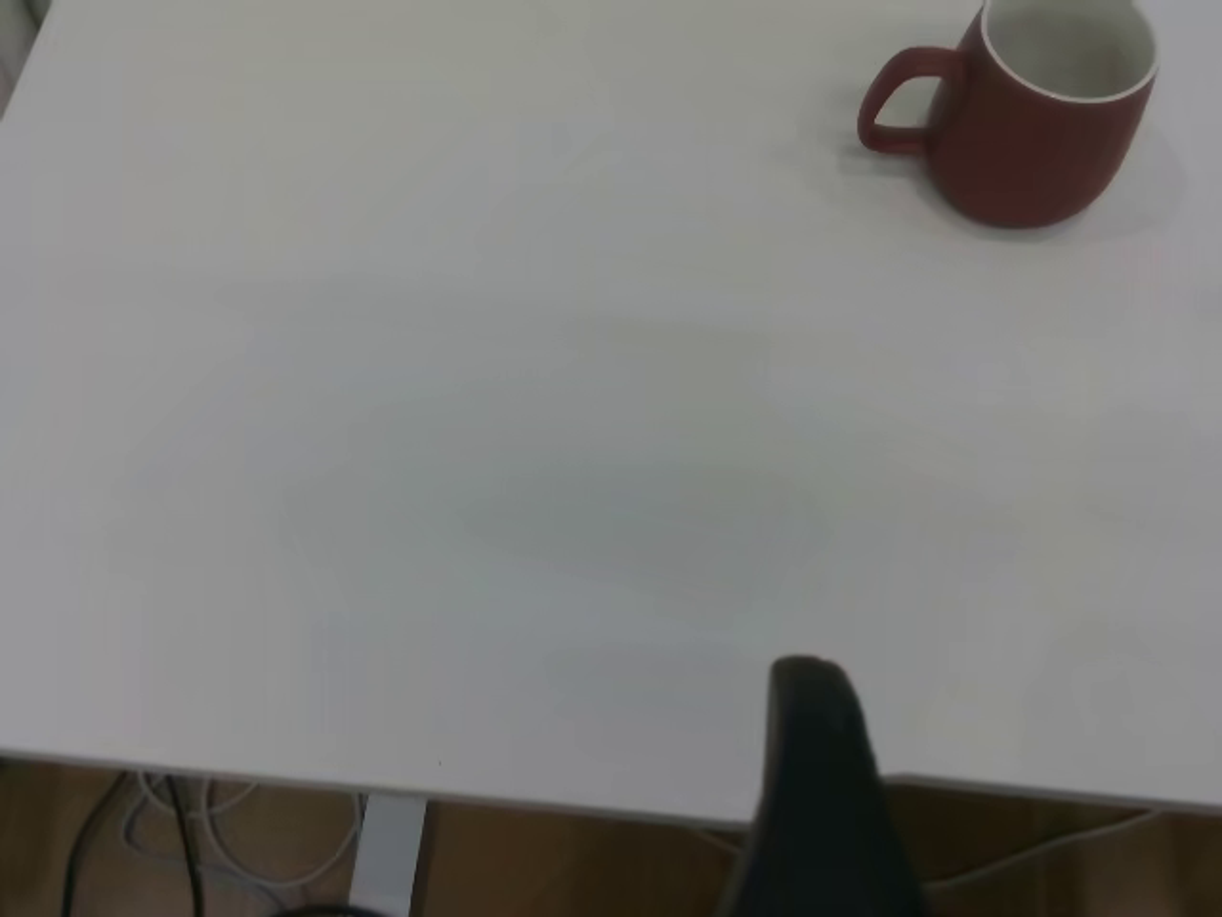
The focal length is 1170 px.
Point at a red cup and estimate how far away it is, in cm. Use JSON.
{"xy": [1043, 107], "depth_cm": 48.6}
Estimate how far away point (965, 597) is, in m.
0.478
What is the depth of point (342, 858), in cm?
130.7
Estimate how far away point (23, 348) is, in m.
0.515
